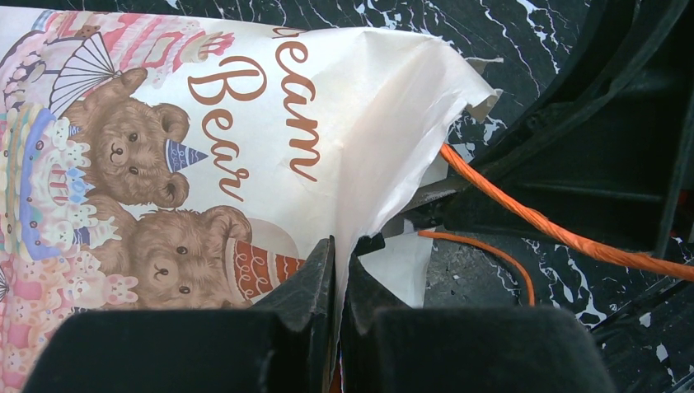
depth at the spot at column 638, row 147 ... 130 mm
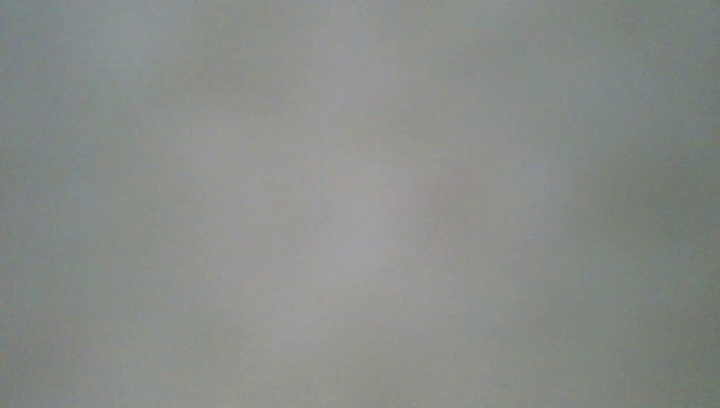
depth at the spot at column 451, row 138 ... 22 mm
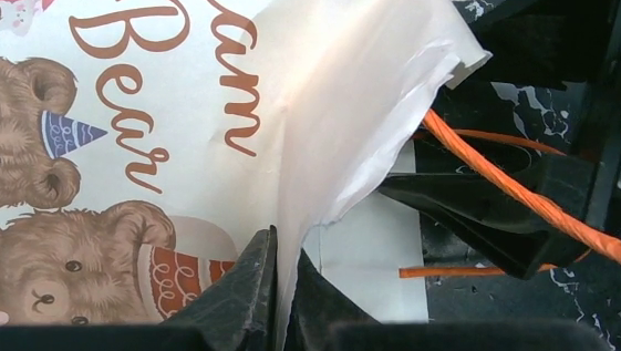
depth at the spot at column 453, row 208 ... 193 mm
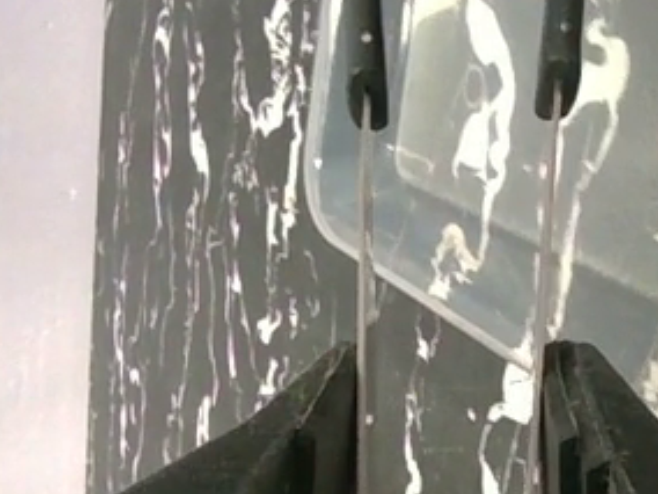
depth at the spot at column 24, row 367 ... 650 mm
